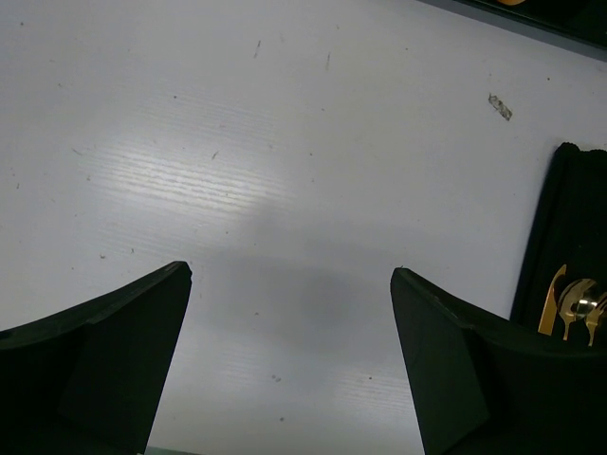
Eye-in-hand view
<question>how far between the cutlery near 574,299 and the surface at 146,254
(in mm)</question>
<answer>~405 mm.</answer>
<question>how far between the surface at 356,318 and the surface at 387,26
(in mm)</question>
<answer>~276 mm.</answer>
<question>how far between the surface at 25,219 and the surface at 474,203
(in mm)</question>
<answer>~408 mm.</answer>
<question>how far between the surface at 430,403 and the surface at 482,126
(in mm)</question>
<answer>~326 mm.</answer>
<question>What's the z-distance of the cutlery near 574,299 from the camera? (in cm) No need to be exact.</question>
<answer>~36 cm.</answer>
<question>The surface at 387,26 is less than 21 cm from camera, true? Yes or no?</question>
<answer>No.</answer>
